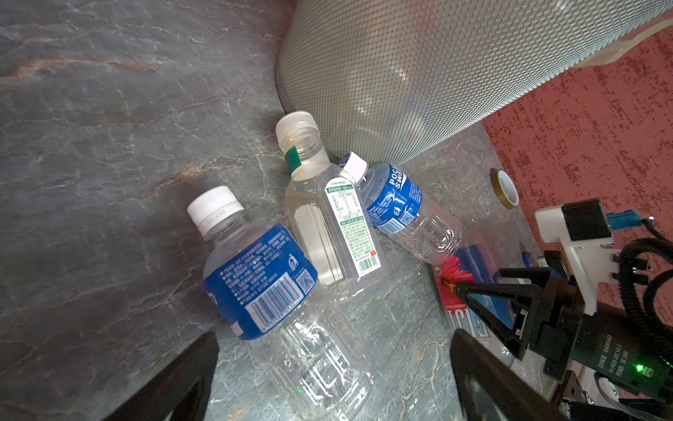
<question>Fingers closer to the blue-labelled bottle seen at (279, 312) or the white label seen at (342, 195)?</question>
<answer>the blue-labelled bottle</answer>
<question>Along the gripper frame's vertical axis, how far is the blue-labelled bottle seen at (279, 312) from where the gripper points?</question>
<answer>down by 0.024 m</answer>
